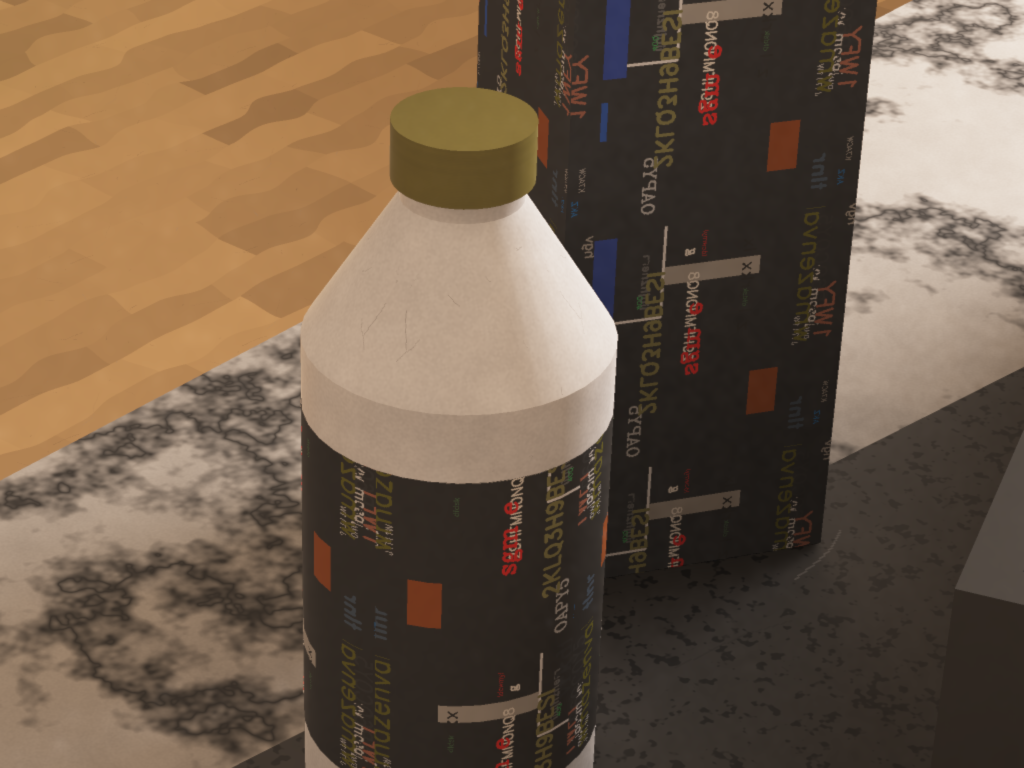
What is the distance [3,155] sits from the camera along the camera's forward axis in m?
2.693

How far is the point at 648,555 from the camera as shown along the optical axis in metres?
0.712

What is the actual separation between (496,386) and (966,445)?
248 millimetres

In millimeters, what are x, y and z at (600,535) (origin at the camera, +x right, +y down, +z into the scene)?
(19, 33, 602)

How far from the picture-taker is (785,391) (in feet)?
2.294

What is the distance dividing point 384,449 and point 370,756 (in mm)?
80

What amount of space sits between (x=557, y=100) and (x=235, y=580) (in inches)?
6.03

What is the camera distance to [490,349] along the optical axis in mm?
562

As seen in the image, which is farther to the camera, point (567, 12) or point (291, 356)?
point (291, 356)

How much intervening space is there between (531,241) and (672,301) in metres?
0.112

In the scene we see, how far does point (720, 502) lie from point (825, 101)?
11.2cm

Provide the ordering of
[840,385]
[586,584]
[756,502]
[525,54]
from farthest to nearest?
[840,385]
[756,502]
[525,54]
[586,584]

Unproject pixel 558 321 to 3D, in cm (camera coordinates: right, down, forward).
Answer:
(0.9, -1.3, 57.0)

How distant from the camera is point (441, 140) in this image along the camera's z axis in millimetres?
555

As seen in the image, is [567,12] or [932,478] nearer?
[567,12]

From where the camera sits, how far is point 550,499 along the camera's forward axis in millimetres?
579

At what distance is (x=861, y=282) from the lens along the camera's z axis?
85.3cm

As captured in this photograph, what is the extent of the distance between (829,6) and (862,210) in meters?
0.253

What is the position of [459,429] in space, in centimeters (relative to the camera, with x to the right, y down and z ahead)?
(-1.1, 0.9, 56.2)

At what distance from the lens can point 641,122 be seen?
0.646 m

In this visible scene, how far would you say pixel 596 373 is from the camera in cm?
57.5

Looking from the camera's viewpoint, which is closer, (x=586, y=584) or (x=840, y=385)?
(x=586, y=584)

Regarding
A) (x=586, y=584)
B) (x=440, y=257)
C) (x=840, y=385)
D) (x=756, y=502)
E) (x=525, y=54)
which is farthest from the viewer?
(x=840, y=385)
